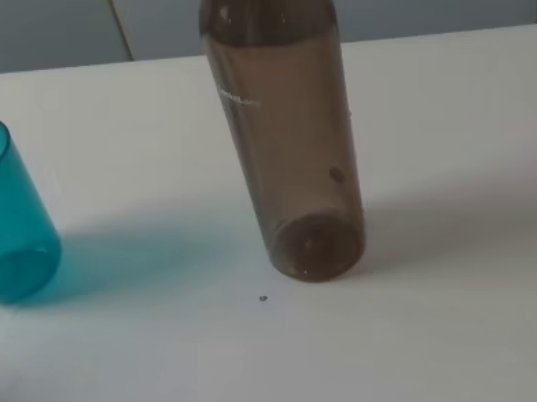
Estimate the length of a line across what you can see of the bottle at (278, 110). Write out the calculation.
Real size: about 5.8 cm
Endpoints: (227, 117), (346, 101)
Apparent size = sqrt((346 - 227)^2 + (117 - 101)^2) = 120 px
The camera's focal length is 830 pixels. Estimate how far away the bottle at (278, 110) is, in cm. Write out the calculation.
Depth = focal length * real size / apparent size = 830 * 5.8 / 120 = 40.1 cm
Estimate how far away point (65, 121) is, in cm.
60.0
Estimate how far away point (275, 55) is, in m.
0.371
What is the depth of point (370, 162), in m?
0.552
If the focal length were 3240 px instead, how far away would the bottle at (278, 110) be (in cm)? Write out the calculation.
Depth = focal length * real size / apparent size = 3240 * 5.8 / 120 = 156.6 cm
